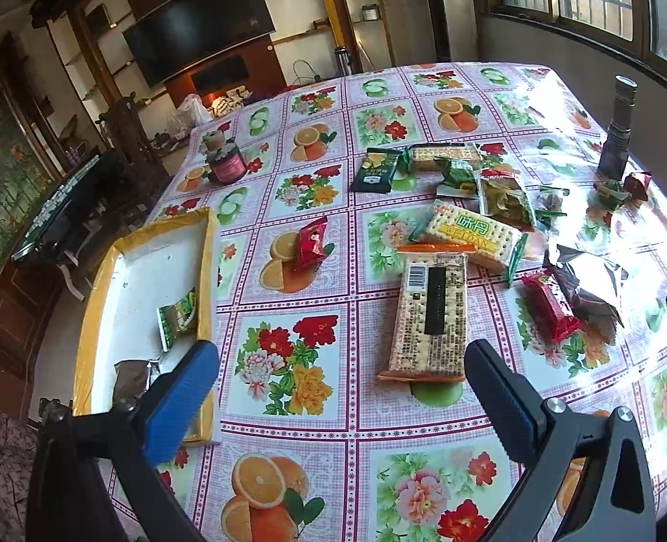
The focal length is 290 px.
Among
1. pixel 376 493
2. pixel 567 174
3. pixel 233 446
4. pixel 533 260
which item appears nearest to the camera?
pixel 376 493

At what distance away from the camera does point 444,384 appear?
19.5 cm

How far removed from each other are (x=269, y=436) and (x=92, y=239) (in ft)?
5.537

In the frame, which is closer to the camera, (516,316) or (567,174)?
(516,316)

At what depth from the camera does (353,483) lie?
165 millimetres

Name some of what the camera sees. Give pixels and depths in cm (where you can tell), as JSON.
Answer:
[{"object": "yellow-rimmed tray", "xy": [88, 309]}, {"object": "tabletop", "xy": [343, 427], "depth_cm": 19.5}]

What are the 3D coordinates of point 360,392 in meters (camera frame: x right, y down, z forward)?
(0.020, 0.093, 0.210)

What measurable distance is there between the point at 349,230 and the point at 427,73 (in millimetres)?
422

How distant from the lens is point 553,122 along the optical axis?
33.2 cm

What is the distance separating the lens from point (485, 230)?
0.247 m

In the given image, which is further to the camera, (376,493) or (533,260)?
(533,260)

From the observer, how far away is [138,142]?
1263 millimetres

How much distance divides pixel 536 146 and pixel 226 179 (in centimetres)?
50.0

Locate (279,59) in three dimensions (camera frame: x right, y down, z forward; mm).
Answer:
(-462, -1740, 1923)

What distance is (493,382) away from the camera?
0.266 feet

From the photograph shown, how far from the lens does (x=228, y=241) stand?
0.364 meters

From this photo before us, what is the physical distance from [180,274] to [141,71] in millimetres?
2691

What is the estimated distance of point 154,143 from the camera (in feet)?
7.290
